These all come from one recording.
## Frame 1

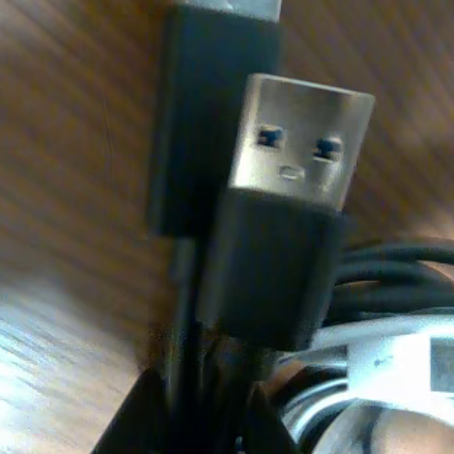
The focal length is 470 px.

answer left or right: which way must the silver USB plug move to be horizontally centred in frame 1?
Left.
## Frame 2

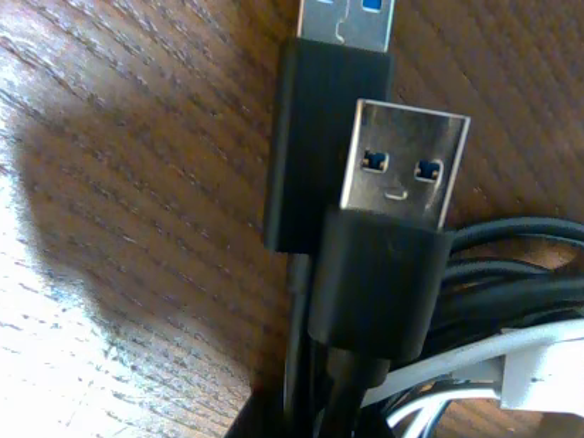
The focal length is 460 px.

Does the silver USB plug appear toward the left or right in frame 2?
Right.
